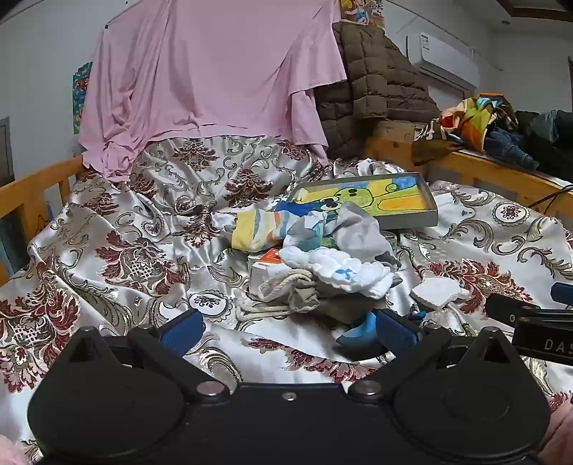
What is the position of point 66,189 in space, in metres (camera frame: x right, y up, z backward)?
(-0.701, 0.181, -0.612)

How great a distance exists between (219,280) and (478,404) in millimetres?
373

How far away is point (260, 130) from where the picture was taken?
1.102 m

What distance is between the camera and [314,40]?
90.8cm

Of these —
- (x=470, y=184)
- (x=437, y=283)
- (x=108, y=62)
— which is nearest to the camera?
(x=437, y=283)

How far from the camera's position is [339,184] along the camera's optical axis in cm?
75.3

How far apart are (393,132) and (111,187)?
3.139 ft

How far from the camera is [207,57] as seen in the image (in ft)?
3.240

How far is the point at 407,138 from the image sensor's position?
81.2 cm

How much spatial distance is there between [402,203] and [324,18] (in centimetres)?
105.6

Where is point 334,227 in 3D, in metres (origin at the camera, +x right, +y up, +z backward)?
(0.068, 0.030, -0.407)

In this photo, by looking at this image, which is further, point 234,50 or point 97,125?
point 234,50

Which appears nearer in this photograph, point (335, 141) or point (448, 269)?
point (448, 269)

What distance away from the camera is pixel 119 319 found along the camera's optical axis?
0.826 ft

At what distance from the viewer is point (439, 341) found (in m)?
0.078

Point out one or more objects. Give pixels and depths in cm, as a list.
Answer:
- striped sock (256, 229): 47.5 cm
- drawstring pouch (290, 293): 30.6 cm
- bed (118, 250): 34.4 cm
- white knitted cloth (344, 274): 28.4 cm
- framed drawing (380, 199): 64.5 cm

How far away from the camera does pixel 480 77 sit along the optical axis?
1.676 metres

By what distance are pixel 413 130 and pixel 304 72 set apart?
51.0 centimetres
